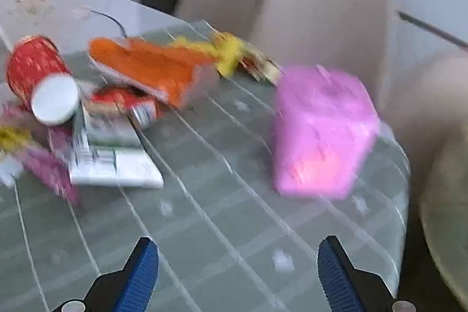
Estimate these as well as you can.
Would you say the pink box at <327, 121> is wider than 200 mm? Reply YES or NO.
NO
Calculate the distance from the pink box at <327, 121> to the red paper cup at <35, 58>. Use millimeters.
269
